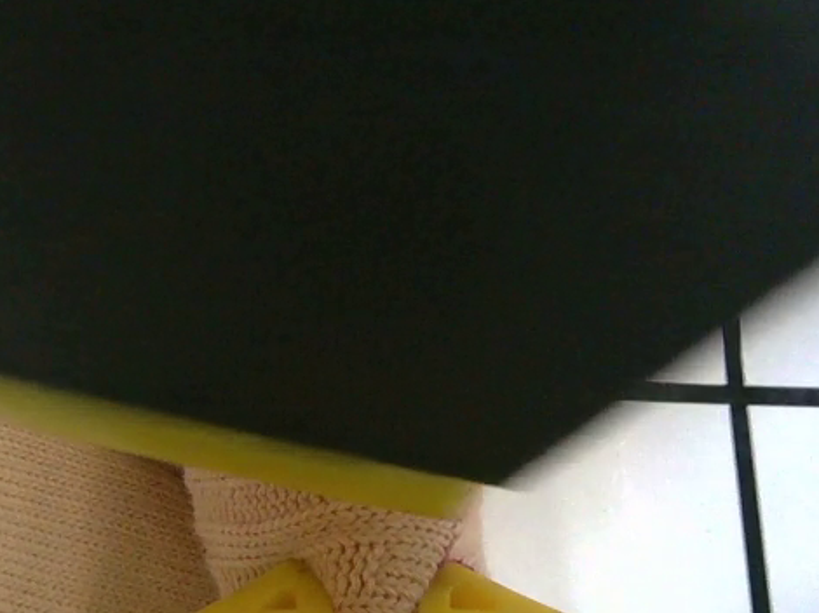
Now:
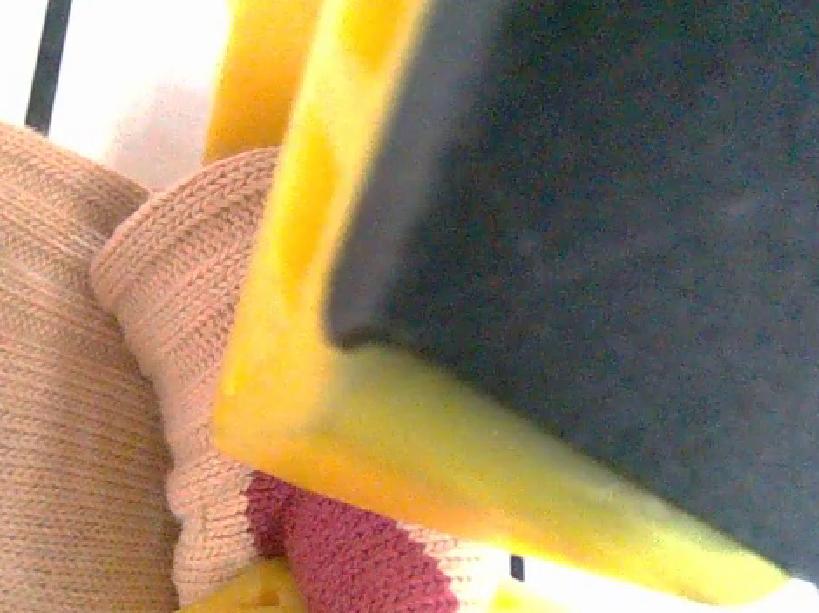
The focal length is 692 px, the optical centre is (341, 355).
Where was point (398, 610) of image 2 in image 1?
moved
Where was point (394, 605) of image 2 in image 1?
moved
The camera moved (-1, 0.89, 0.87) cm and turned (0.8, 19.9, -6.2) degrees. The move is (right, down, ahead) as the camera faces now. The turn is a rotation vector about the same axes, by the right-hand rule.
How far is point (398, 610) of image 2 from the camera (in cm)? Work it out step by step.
Match in image 1: it moved, so can't triangulate
Depth by eye ≈ 6.4 cm
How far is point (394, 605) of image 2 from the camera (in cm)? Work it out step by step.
Match in image 1: it moved, so can't triangulate
Depth by eye ≈ 6.4 cm
